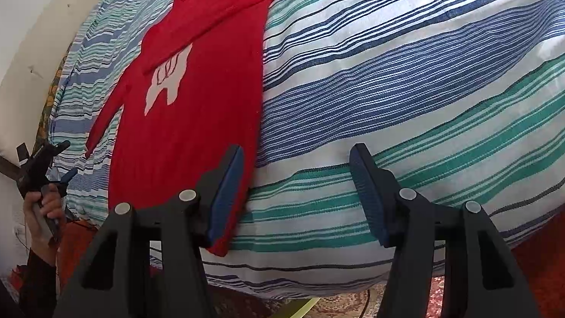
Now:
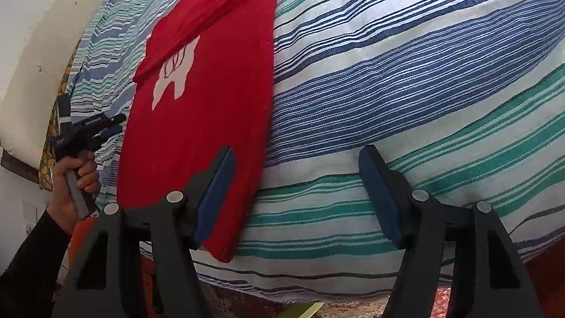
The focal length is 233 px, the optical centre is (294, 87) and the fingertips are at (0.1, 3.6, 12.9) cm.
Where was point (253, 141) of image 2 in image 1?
[246, 143]
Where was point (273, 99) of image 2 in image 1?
[262, 105]
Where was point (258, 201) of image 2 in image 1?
[250, 199]
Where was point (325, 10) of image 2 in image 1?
[310, 23]
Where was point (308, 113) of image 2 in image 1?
[292, 117]
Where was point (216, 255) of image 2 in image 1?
[214, 250]
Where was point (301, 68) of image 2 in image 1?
[287, 77]
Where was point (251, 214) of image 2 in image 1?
[244, 211]
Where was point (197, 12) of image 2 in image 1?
[190, 22]
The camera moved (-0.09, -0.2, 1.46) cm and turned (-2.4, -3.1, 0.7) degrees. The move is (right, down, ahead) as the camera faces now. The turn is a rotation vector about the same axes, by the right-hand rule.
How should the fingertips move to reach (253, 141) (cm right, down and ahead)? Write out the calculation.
Same point in image 1: (246, 143)
Lens distortion: small
Without the rotation = (246, 143) rotated by (2.4, 3.1, -0.7) degrees = (260, 133)
Disparity in y = 133 - 141 = -8 px, too small to triangulate
Estimated depth: about 14.7 cm
Right of the camera = (x - centre x) * depth / focal length = (253 - 294) * 14.7 / 233 = -2.6 cm
Down from the camera = (y - centre y) * depth / focal length = (141 - 87) * 14.7 / 233 = 3.4 cm
From the fingertips = (right, down, depth) - fingertips = (-2.6, 3.4, 14.7) - (0.1, 3.6, 12.9) = (-2.7, -0.2, 1.8) cm
Between the fingers? no
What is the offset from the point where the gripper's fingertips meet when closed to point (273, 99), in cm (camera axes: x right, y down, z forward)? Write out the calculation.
Same point in image 1: (262, 105)
Lens distortion: small
Without the rotation = (262, 105) rotated by (2.4, 3.1, -0.7) degrees = (275, 95)
Disparity in y = 95 - 99 = -4 px, too small to triangulate
Estimated depth: about 15.4 cm
Right of the camera = (x - centre x) * depth / focal length = (273 - 294) * 15.4 / 233 = -1.4 cm
Down from the camera = (y - centre y) * depth / focal length = (99 - 87) * 15.4 / 233 = 0.8 cm
From the fingertips = (right, down, depth) - fingertips = (-1.4, 0.8, 15.4) - (0.1, 3.6, 12.9) = (-1.5, -2.8, 2.5) cm
Between the fingers? no
